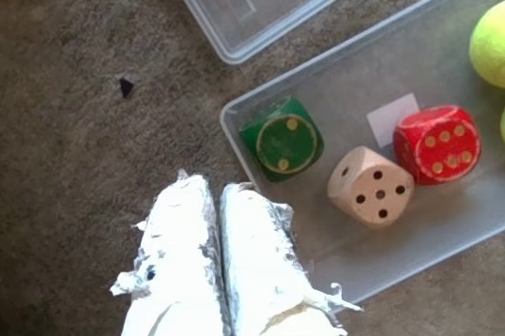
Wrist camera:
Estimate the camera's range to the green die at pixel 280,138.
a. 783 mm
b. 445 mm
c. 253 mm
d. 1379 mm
b.

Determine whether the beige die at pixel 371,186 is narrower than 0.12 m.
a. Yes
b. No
a.

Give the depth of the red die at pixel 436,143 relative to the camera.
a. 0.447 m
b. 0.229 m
a.

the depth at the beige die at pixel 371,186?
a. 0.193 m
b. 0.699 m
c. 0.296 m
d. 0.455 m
d.

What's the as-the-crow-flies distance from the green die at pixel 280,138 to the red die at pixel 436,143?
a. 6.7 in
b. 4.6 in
b.

